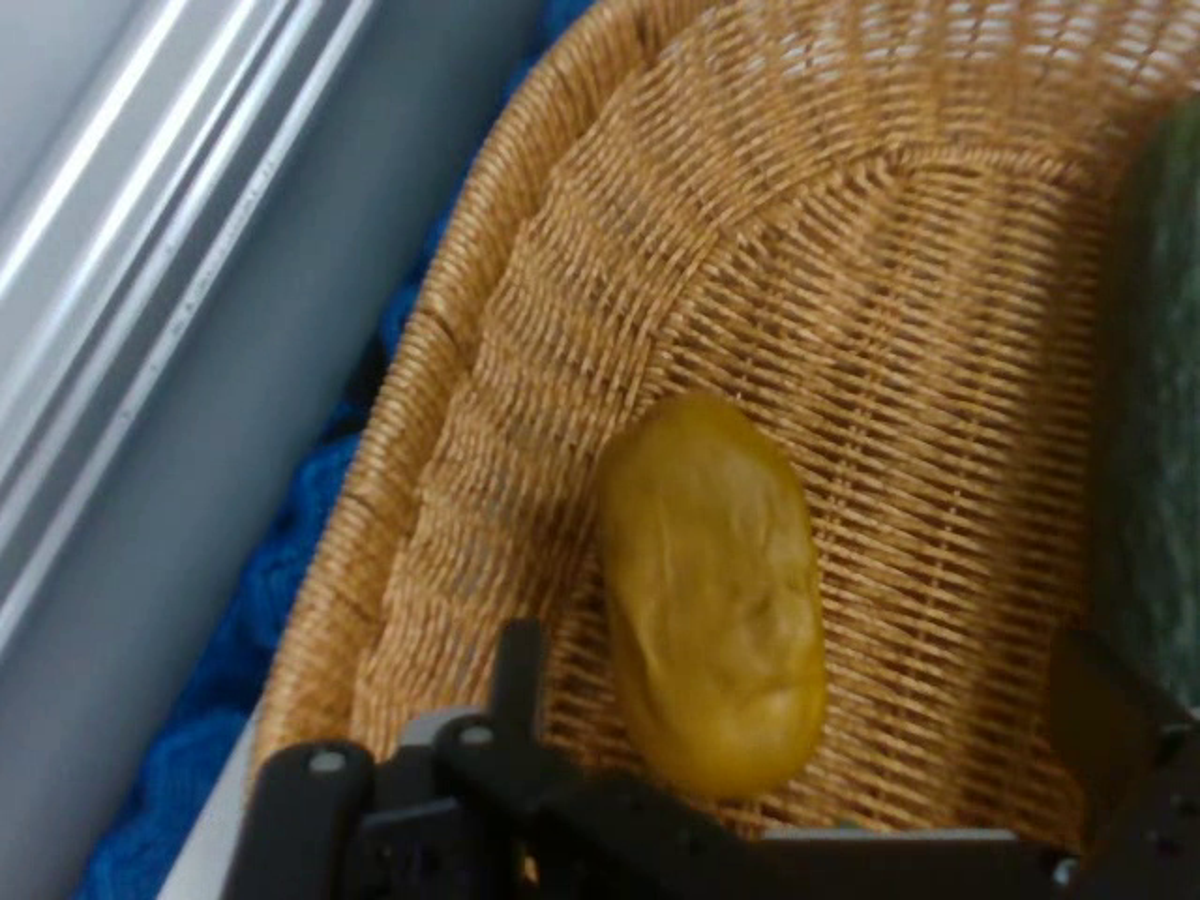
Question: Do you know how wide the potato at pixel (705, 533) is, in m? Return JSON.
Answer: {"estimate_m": 0.046}

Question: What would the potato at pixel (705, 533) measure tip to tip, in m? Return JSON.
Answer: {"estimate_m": 0.090}

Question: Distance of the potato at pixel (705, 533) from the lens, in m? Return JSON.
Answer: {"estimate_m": 0.247}

